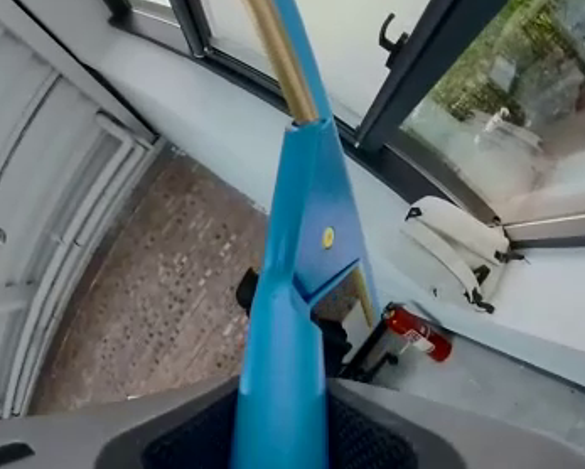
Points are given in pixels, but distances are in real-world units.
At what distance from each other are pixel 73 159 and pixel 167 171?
2.614 ft

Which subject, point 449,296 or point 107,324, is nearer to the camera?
point 449,296

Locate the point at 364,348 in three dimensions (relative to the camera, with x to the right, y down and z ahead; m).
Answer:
(0.594, 0.916, 1.891)

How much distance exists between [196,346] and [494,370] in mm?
2105

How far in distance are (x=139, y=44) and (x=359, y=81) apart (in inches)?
43.91

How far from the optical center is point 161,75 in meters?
1.011

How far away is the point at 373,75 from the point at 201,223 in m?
1.736

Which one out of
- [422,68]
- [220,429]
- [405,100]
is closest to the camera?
[220,429]

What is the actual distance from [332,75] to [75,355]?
3.108 m

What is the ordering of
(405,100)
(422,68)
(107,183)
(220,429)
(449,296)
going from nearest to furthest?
(220,429) < (422,68) < (405,100) < (449,296) < (107,183)

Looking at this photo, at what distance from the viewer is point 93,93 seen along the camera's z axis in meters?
1.352

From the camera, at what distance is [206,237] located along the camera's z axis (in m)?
2.060

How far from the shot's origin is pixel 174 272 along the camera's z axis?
202.7cm

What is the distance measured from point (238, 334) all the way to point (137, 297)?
97.0 cm

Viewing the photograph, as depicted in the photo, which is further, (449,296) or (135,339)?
(135,339)

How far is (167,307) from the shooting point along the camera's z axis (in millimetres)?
1994

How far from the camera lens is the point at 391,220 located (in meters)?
0.927

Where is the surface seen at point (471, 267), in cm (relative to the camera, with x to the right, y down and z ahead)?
(57.9, 9.6, 72.1)

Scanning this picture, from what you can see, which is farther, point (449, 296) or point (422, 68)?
point (449, 296)

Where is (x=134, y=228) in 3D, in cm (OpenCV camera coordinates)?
(-140.8, -7.5, 205.5)

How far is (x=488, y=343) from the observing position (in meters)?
0.882

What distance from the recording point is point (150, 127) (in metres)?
2.001

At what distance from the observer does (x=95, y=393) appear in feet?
6.146
